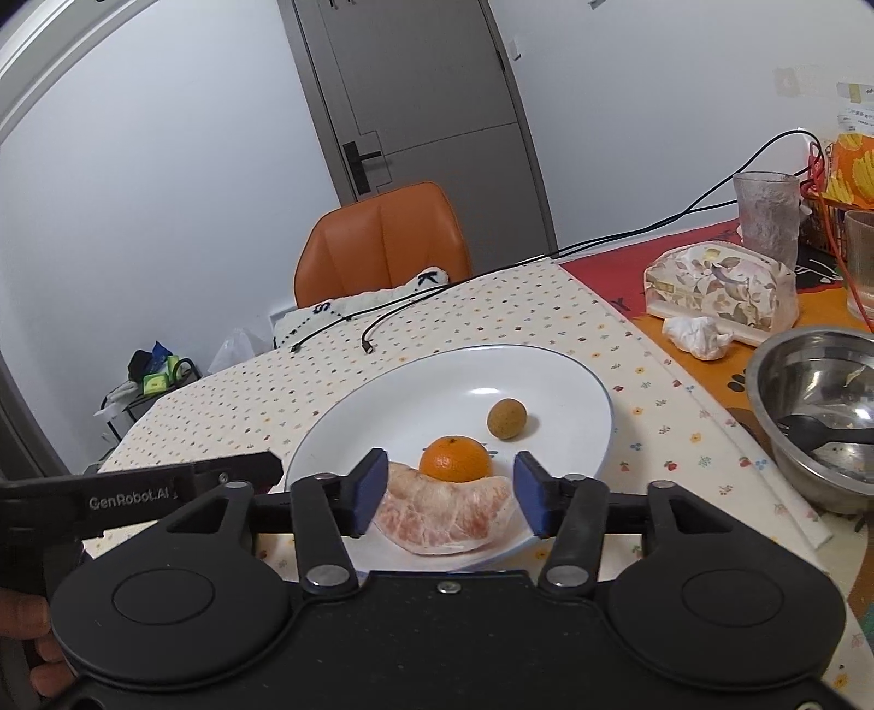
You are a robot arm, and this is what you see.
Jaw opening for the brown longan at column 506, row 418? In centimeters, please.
Around 2.6 centimeters.
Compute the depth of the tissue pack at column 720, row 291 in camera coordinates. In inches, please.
Around 11.2 inches.
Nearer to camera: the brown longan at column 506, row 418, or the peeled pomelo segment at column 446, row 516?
The peeled pomelo segment.
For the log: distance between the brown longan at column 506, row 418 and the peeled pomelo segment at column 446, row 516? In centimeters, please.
Around 8.6 centimeters.
